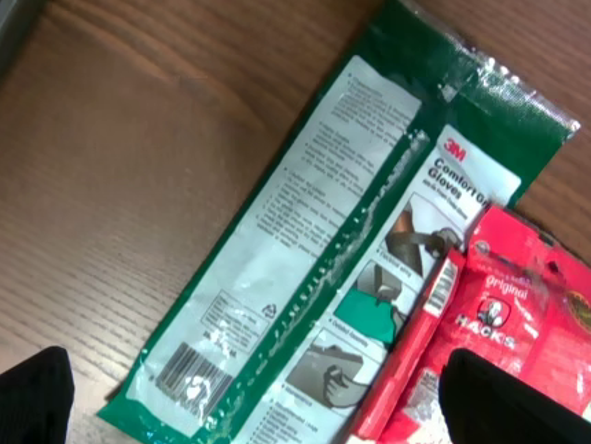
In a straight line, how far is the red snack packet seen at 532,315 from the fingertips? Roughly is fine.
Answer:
22 cm.
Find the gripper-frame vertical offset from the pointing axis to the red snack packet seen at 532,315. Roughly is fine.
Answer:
Down 9 cm.
